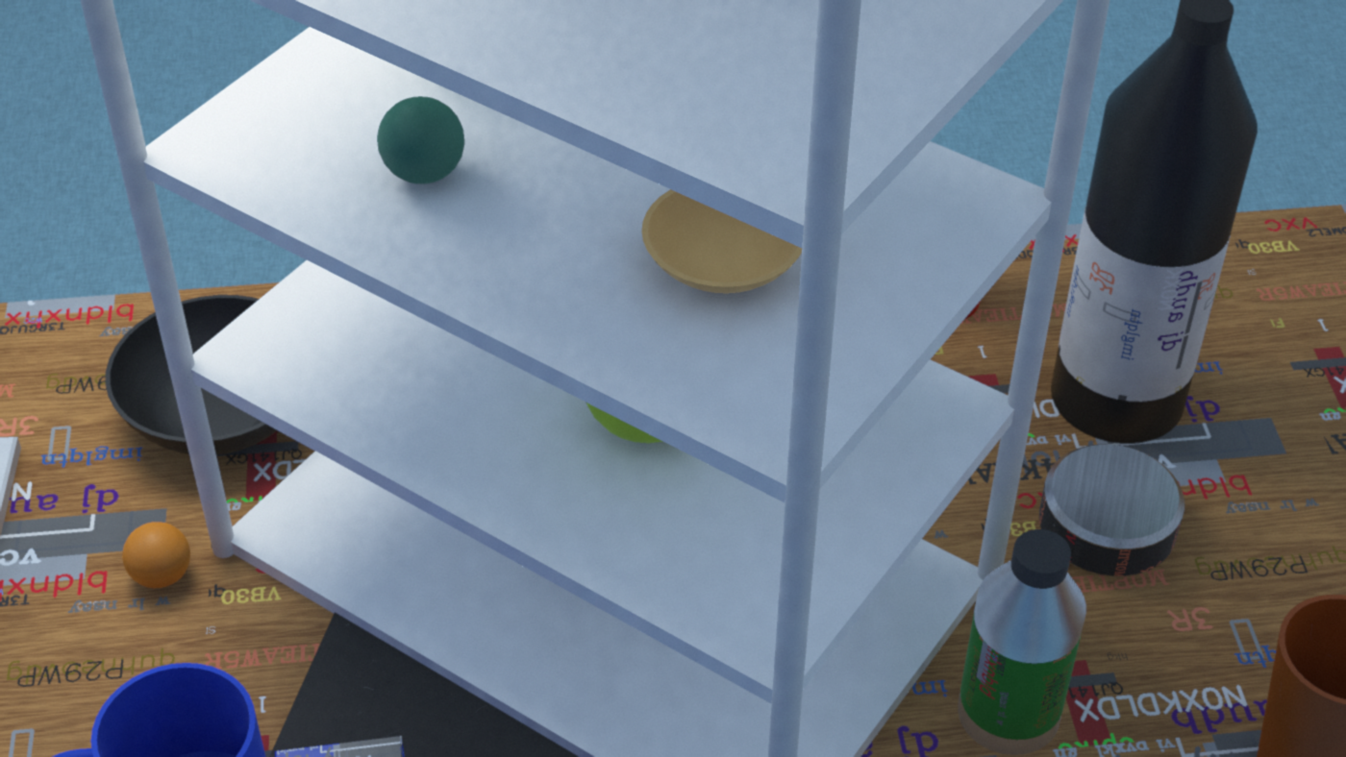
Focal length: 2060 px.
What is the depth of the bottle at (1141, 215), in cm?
119.9
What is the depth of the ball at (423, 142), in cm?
99.4
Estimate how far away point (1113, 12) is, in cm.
277.5
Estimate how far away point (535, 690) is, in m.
1.18
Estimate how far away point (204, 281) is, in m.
2.39
